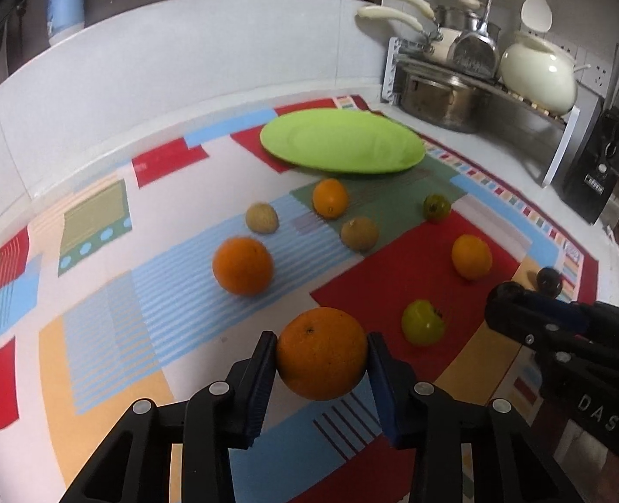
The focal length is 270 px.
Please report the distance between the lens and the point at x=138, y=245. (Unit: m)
0.218 m.

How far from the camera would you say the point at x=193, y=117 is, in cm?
34.6 cm.

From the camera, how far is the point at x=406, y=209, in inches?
9.9 in.

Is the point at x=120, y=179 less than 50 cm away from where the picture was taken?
Yes.

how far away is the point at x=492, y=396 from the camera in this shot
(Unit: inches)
4.9 in.

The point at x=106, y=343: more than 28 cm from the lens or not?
No.

